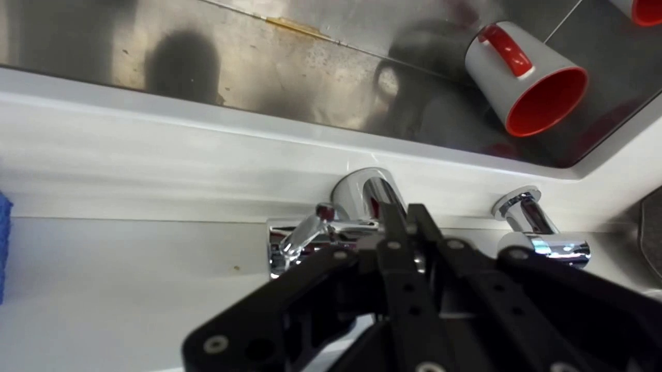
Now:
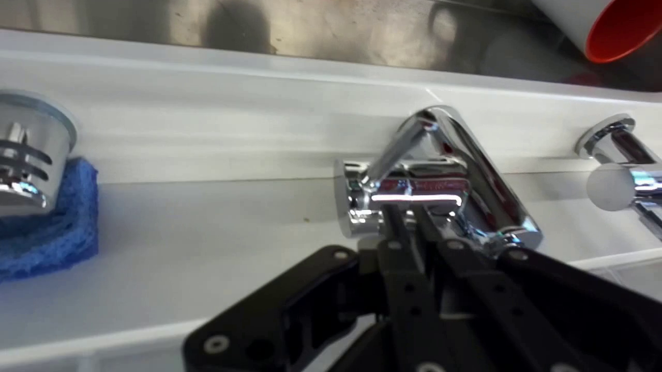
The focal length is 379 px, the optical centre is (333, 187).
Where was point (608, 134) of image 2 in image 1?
[518, 202]
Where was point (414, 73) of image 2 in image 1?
[355, 135]
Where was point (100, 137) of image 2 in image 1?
[19, 172]
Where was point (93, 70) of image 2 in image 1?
[22, 108]
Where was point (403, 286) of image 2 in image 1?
on the gripper
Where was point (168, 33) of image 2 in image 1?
[111, 73]
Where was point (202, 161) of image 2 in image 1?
[133, 201]
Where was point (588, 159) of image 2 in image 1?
[502, 221]
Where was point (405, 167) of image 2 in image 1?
[336, 230]
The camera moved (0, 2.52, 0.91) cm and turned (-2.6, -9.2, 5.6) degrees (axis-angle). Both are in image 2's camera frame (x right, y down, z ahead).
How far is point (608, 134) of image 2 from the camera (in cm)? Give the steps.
In image 1: (518, 202)
Lens distortion: small
With the camera's turn undone = (518, 202) rotated by (2.6, 9.2, -5.6) degrees = (600, 162)
Disparity in y = 162 − 134 = 28 px
Pixels from centre = 162 − 187 = -25 px
Depth = (focal length × move down − pixels from centre × move ahead) ÷ disparity = (379 × 2.52 − (-25) × 0.91) ÷ 28 = (955.08 − (-22.75)) ÷ 28 = 977.83 ÷ 28 = 34.9 cm
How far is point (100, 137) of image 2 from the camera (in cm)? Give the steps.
In image 1: (19, 172)
Lens distortion: small
With the camera's turn undone = (19, 172) rotated by (2.6, 9.2, -5.6) degrees = (109, 182)
Disparity in y = 182 − 137 = 45 px
Pixels from centre = 182 − 187 = -5 px
Depth = (focal length × move down − pixels from centre × move ahead) ÷ disparity = (379 × 2.52 − (-5) × 0.91) ÷ 45 = (955.08 − (-4.55)) ÷ 45 = 959.63 ÷ 45 = 21.3 cm
